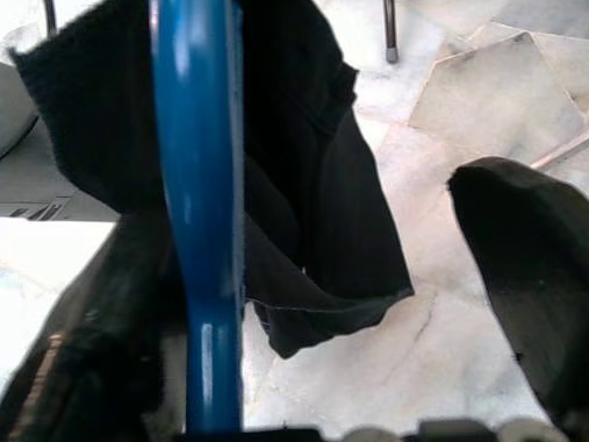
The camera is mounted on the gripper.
| depth of the spot at (564, 168) | 84.2 cm |
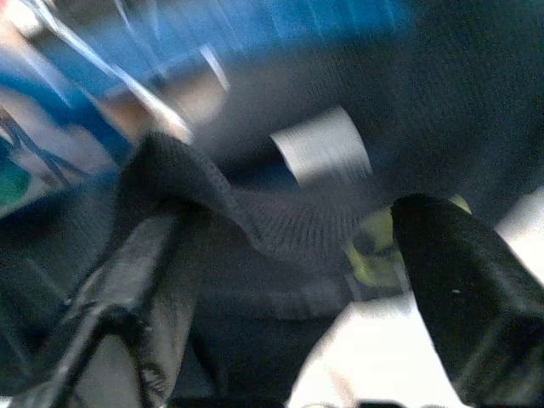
| depth of the spot at (141, 244) | 6.6 cm |
